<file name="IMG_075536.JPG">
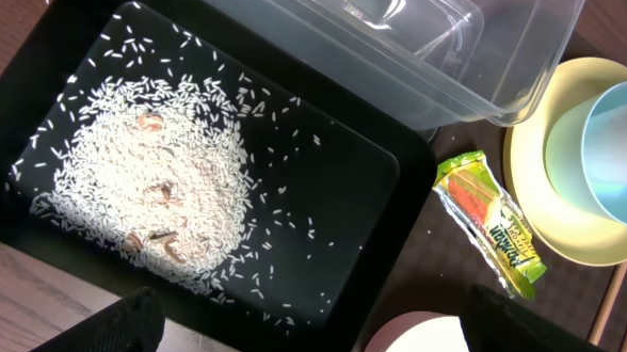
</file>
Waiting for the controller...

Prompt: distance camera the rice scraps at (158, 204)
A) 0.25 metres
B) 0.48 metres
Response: A) 0.25 metres

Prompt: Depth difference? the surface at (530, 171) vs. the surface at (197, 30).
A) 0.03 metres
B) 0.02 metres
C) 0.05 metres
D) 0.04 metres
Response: C) 0.05 metres

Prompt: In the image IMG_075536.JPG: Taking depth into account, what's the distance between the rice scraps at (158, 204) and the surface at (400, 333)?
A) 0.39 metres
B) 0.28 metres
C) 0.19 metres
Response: C) 0.19 metres

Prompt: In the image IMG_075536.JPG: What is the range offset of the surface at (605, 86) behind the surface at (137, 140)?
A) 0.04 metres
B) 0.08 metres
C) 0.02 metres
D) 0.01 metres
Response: B) 0.08 metres

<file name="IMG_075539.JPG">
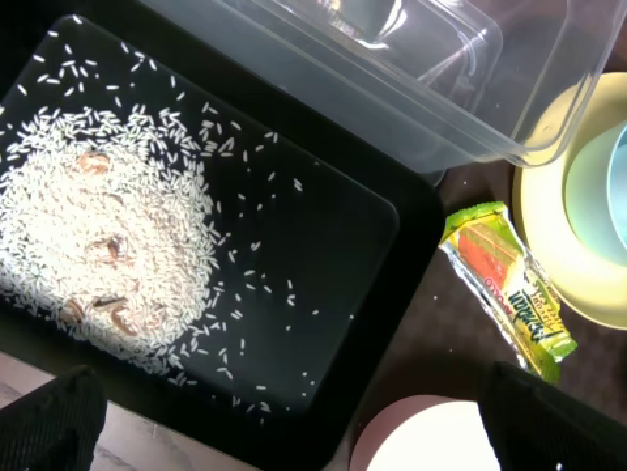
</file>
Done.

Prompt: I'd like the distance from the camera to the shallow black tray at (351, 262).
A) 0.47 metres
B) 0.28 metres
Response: B) 0.28 metres

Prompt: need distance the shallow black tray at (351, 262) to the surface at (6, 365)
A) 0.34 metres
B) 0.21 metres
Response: B) 0.21 metres

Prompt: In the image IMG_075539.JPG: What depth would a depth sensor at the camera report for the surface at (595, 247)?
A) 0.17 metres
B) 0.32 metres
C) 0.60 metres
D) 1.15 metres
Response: B) 0.32 metres

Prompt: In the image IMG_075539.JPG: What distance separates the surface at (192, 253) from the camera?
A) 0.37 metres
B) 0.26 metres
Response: B) 0.26 metres

